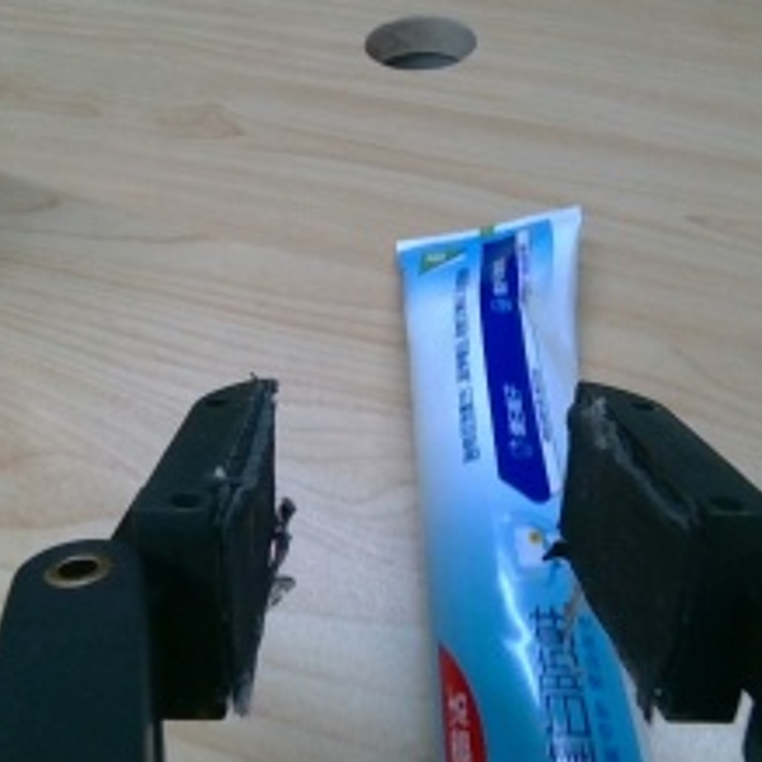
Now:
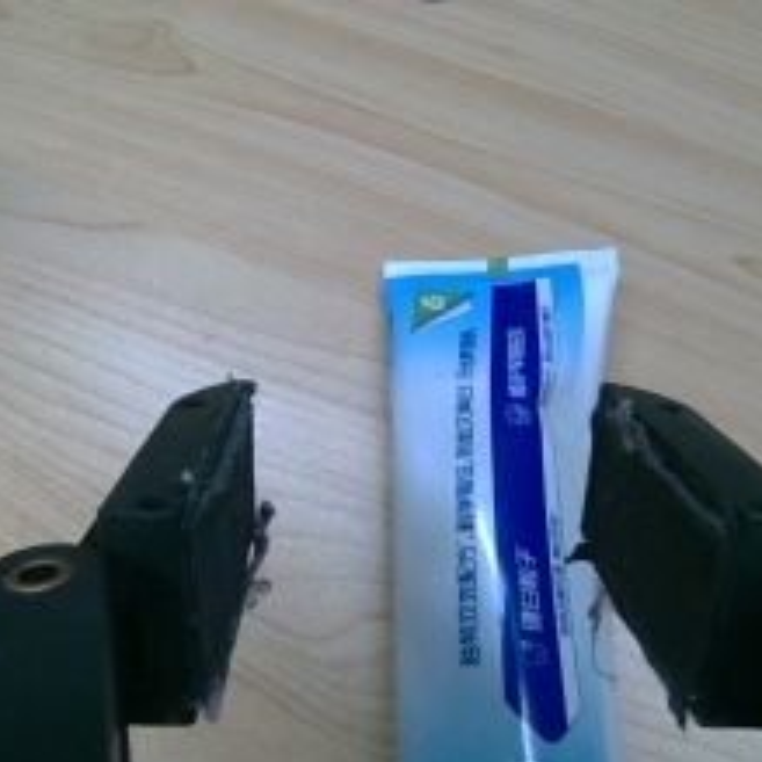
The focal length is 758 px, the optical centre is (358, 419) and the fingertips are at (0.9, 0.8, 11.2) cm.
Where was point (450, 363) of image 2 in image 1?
[449, 299]
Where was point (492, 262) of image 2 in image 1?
[482, 229]
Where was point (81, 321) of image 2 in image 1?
[161, 302]
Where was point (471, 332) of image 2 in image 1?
[465, 273]
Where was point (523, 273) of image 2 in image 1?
[506, 232]
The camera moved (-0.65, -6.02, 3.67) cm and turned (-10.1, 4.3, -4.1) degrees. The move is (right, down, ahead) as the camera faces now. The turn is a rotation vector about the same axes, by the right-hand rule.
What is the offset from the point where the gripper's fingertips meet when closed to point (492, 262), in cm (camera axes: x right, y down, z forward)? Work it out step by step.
Match in image 1: (482, 229)
Lens distortion: small
With the camera's turn undone = (482, 229) rotated by (10.1, -4.3, 4.1) degrees = (449, 90)
Disparity in y = 90 - 262 = -172 px
Pixels from centre = 90 - 419 = -329 px
Depth = (focal length × move down - pixels from centre × move ahead) / disparity = (758 × (-6.02) - (-329) × 3.67) / (-172) = (-4563.16 - (-1207.43)) / (-172) = -3355.73 / (-172) = 19.5 cm
Right of the camera = (x - centre x) × depth / focal length = (492 - 358) × 19.5 / 758 = 3.4 cm
Down from the camera = (y - centre y) × depth / focal length = (262 - 419) × 19.5 / 758 = -4.0 cm
From the fingertips = (right, down, depth) - fingertips = (3.4, -4.0, 19.5) - (0.9, 0.8, 11.2) = (2.5, -4.8, 8.3) cm
Would the fingertips close on that exact spot? no
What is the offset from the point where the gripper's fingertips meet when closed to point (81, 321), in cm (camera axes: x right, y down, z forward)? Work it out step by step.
Match in image 1: (161, 302)
Lens distortion: small
With the camera's turn undone = (161, 302) rotated by (10.1, -4.3, 4.1) degrees = (103, 138)
Disparity in y = 138 - 321 = -183 px
Pixels from centre = 138 - 419 = -281 px
Depth = (focal length × move down - pixels from centre × move ahead) / disparity = (758 × (-6.02) - (-281) × 3.67) / (-183) = (-4563.16 - (-1031.27)) / (-183) = -3531.89 / (-183) = 19.3 cm
Right of the camera = (x - centre x) × depth / focal length = (81 - 358) × 19.3 / 758 = -7.1 cm
Down from the camera = (y - centre y) × depth / focal length = (321 - 419) × 19.3 / 758 = -2.5 cm
From the fingertips = (right, down, depth) - fingertips = (-7.1, -2.5, 19.3) - (0.9, 0.8, 11.2) = (-8.0, -3.3, 8.1) cm
Would the fingertips close on that exact spot? no
